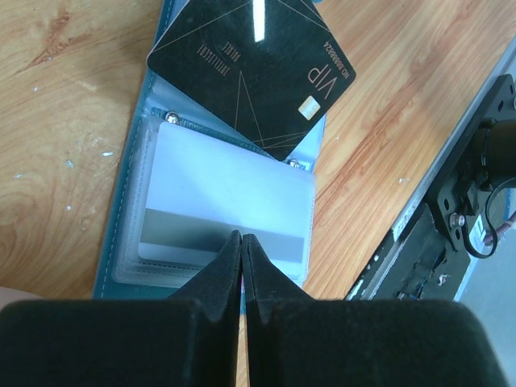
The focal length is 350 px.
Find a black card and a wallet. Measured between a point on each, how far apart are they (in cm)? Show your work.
Black card: at (247, 54), depth: about 13.0 cm
Wallet: at (205, 187), depth: about 14.0 cm
Gap in the image plane: about 5.3 cm
Depth gap = 14.0 - 13.0 = 1.0 cm
Total distance = sqrt(gap in the image plane^2 + depth gap^2) = sqrt(5.3^2 + 1.0^2) = 5.4 cm
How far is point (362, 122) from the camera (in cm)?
23.0
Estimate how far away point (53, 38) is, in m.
0.124
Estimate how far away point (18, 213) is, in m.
0.120
